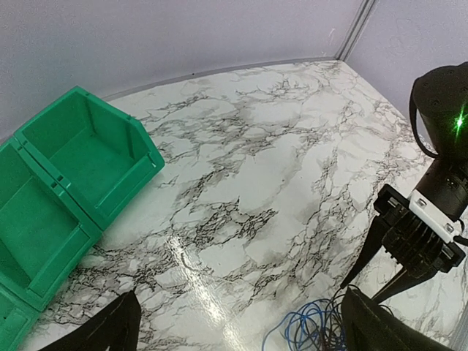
(1) Does the end effector need a leftward or rightward shift to align with the green plastic three-compartment bin located at (75, 164)?
A) left
B) right
Solution: A
(2) What forward advance puts the fingertips level with the green plastic three-compartment bin located at (75, 164)?
A) 47 cm
B) 11 cm
C) 23 cm
Solution: C
